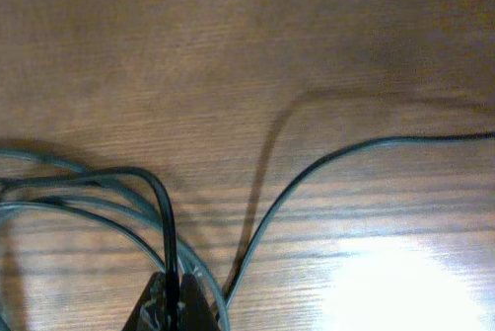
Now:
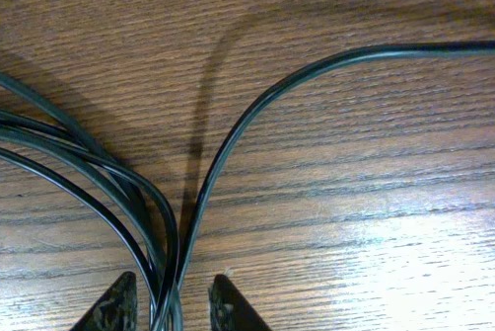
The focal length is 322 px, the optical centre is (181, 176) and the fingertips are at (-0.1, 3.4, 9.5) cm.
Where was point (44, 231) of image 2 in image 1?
[105, 261]
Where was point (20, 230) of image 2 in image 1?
[86, 260]
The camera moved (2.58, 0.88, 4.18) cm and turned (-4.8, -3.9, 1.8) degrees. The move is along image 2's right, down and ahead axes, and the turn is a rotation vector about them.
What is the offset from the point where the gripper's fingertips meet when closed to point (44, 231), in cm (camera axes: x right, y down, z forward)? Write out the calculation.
In image 1: (105, 261)
Lens distortion: small
Corrected for the turn = (105, 261) rotated by (4.8, 3.9, -1.8) degrees = (131, 234)
Shift in x = 131 - 44 = 87 px
Pixels from centre = 131 - 181 = -50 px
Depth = (focal length · move right - pixels from centre · move ahead) / shift = (322 · 2.58 - (-50) · 4.18) / 87 = (830.76 - (-209)) / 87 = 1039.76 / 87 = 12.0 cm
Right of the camera = (x - centre x) · depth / focal length = (44 - 181) · 12.0 / 322 = -5.1 cm
Down from the camera = (y - centre y) · depth / focal length = (231 - 176) · 12.0 / 322 = 2.0 cm
From the fingertips = (right, down, depth) - fingertips = (-5.1, 2.0, 12.0) - (-0.1, 3.4, 9.5) = (-5.0, -1.4, 2.5) cm
Between the fingers? no
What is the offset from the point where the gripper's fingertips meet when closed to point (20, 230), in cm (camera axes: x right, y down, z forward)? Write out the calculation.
In image 1: (86, 260)
Lens distortion: small
Corrected for the turn = (86, 260) rotated by (4.8, 3.9, -1.8) degrees = (113, 233)
Shift in x = 113 - 20 = 93 px
Pixels from centre = 113 - 181 = -68 px
Depth = (focal length · move right - pixels from centre · move ahead) / shift = (322 · 2.58 - (-68) · 4.18) / 93 = (830.76 - (-284.24)) / 93 = 1115 / 93 = 12.0 cm
Right of the camera = (x - centre x) · depth / focal length = (20 - 181) · 12.0 / 322 = -6.0 cm
Down from the camera = (y - centre y) · depth / focal length = (230 - 176) · 12.0 / 322 = 2.0 cm
From the fingertips = (right, down, depth) - fingertips = (-6.0, 2.0, 12.0) - (-0.1, 3.4, 9.5) = (-5.9, -1.4, 2.5) cm
Between the fingers? no
